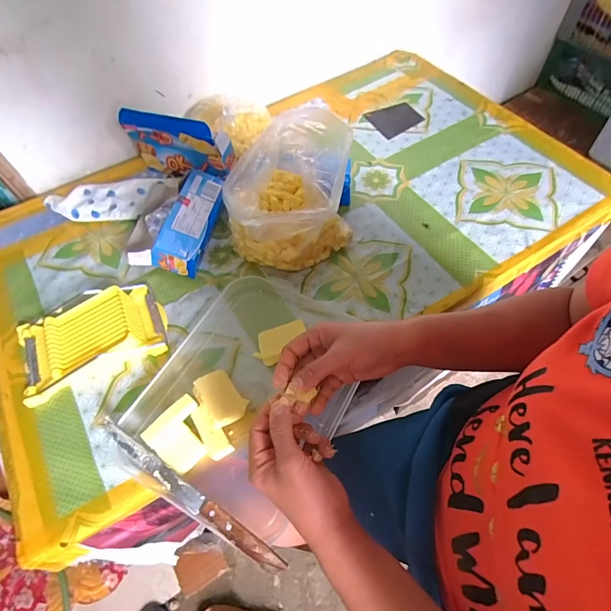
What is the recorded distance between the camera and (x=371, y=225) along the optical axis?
2.079ft

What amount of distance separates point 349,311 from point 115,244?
417 millimetres

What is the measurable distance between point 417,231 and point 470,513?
43.9 centimetres

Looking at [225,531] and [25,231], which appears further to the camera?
[25,231]

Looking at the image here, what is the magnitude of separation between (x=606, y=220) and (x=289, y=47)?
101.6 cm

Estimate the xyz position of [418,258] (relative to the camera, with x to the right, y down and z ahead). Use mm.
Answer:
(181, -74, 592)

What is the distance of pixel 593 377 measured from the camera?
0.750 ft

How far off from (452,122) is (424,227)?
284 mm

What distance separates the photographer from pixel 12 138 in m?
0.65

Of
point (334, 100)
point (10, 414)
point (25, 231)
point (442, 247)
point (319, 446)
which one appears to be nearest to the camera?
point (319, 446)

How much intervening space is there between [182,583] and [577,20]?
2.02m

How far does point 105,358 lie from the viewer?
0.53 m

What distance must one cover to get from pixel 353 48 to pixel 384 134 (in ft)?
2.06

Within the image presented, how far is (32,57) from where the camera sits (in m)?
0.60

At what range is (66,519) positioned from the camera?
0.42m

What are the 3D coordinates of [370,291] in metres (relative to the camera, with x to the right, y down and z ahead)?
(0.099, -0.021, 0.566)

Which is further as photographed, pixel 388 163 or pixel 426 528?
pixel 388 163

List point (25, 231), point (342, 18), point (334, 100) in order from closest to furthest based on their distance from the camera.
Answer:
point (25, 231), point (334, 100), point (342, 18)

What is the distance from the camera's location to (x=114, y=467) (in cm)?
44.7

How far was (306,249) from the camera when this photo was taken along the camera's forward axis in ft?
1.81

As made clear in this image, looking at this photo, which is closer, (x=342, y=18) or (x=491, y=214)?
(x=491, y=214)

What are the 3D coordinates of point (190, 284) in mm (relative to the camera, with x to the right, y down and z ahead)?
(-182, -32, 599)

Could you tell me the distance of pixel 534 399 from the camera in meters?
0.25
